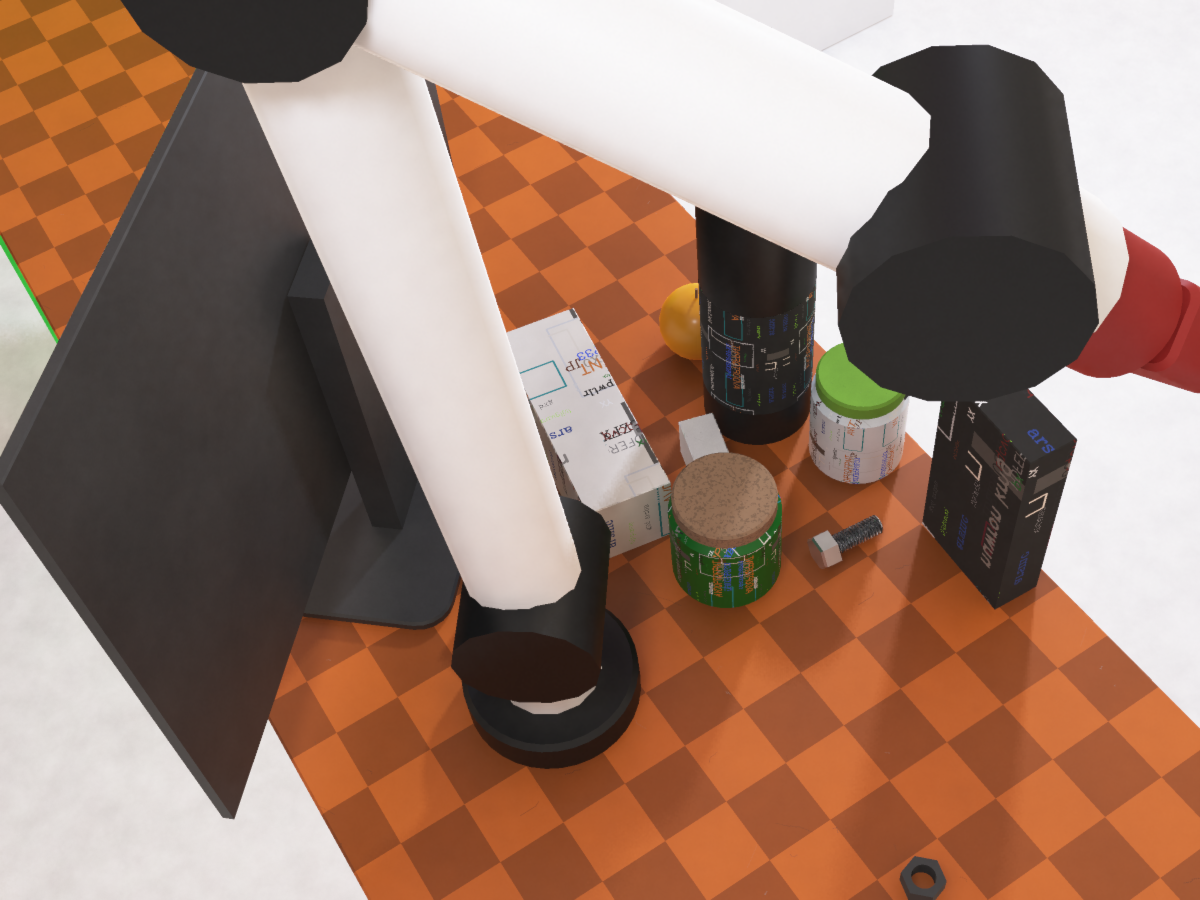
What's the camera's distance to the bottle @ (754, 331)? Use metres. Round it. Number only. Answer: 1.12
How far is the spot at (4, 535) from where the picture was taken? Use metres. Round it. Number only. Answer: 2.36
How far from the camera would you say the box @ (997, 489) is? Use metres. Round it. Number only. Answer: 1.03
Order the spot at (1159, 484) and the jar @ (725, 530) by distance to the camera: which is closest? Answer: jar @ (725, 530)
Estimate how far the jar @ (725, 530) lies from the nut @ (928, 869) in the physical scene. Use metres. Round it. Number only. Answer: 0.26
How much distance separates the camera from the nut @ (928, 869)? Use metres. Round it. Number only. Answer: 1.00
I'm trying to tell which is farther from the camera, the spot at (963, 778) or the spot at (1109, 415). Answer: spot at (1109, 415)
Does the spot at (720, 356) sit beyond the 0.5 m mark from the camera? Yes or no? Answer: Yes.
